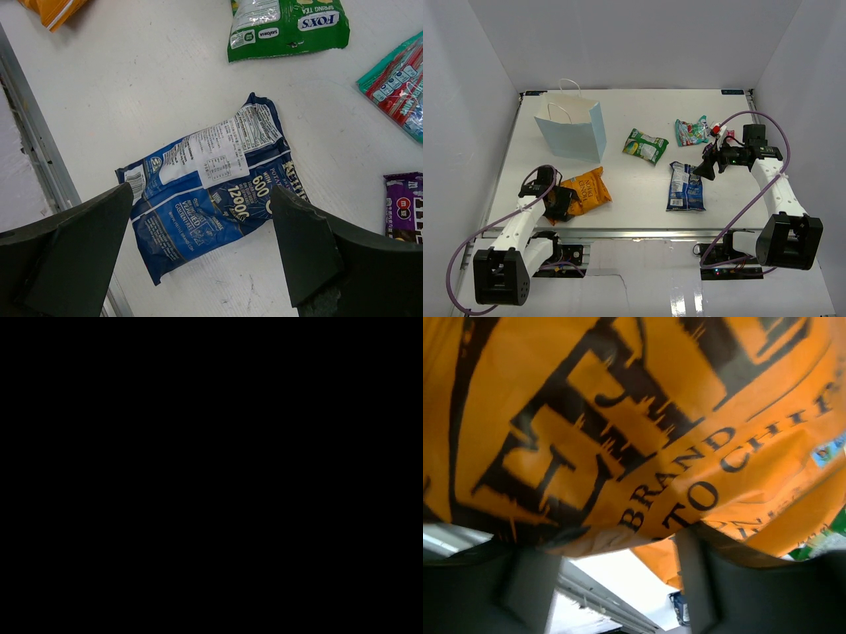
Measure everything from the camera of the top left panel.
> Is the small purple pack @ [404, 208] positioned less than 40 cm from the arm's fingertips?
Yes
